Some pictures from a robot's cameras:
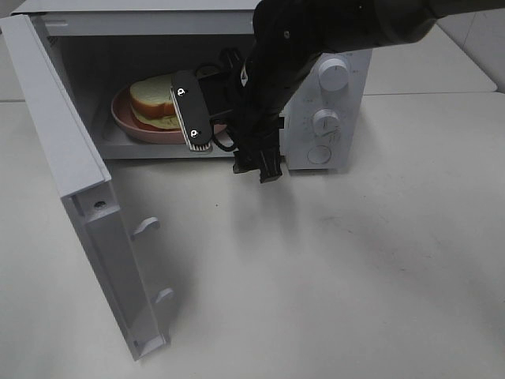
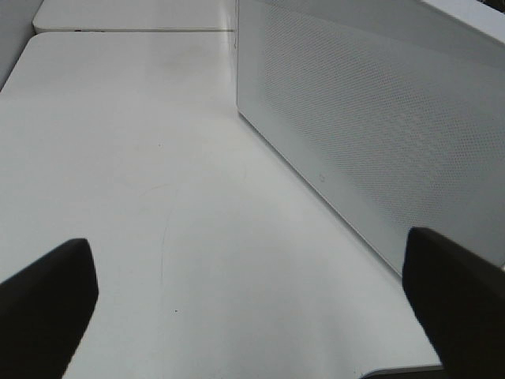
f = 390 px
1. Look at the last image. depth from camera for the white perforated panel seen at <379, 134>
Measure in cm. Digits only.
33.3
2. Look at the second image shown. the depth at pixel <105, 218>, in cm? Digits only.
43.2
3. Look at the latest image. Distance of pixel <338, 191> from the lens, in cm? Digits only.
42.0
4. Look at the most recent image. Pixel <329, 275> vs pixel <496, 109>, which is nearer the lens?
pixel <496, 109>
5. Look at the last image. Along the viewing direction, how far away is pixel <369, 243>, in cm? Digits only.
41.7
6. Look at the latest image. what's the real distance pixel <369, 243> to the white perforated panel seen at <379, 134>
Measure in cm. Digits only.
13.8
